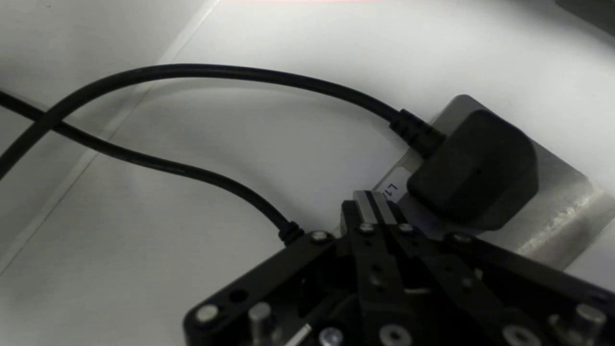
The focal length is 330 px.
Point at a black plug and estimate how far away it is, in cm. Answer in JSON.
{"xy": [473, 173], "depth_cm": 13.9}
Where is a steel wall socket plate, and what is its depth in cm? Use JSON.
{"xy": [553, 191], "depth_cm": 15.0}
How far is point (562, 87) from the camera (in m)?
0.16
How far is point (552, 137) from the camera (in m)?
0.15
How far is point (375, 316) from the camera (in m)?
0.07
